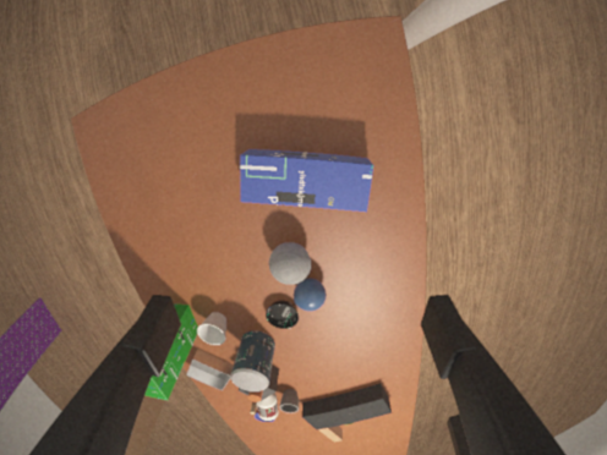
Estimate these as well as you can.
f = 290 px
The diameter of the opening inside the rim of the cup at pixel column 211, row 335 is 5 cm.
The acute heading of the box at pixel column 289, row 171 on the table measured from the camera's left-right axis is 4°.
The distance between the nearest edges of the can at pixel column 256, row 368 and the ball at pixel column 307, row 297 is 13 cm.
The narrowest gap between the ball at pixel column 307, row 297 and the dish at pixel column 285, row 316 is 2 cm.
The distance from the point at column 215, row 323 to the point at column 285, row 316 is 14 cm.
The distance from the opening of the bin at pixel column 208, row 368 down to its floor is 3 cm.
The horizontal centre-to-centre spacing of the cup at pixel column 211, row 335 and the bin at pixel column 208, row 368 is 17 cm.
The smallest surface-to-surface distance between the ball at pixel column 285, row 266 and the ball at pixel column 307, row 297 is 1 cm.
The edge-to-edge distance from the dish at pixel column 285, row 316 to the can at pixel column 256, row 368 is 4 cm.
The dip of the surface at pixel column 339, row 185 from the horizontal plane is 0°.
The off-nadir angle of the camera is 25°.
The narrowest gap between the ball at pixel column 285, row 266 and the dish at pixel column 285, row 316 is 7 cm.
